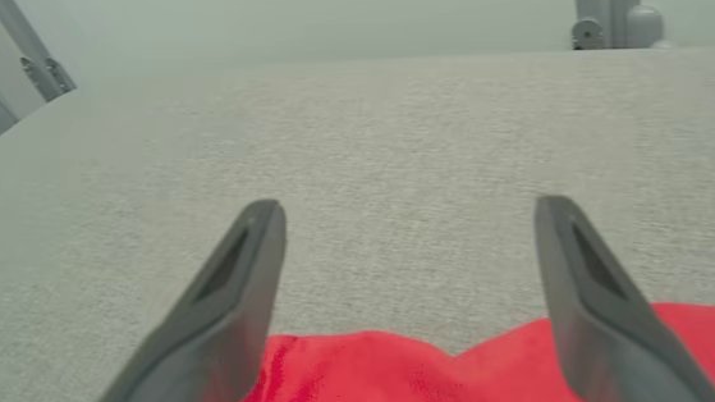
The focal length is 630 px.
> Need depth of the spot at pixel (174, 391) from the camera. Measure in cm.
7.5 cm.
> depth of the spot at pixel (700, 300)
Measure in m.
0.252 m.
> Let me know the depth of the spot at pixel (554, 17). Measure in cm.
61.8 cm.
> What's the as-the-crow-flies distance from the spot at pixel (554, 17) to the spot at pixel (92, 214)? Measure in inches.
18.3 in.
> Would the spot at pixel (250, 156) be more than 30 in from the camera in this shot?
No.
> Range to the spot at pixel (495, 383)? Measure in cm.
24.2 cm.
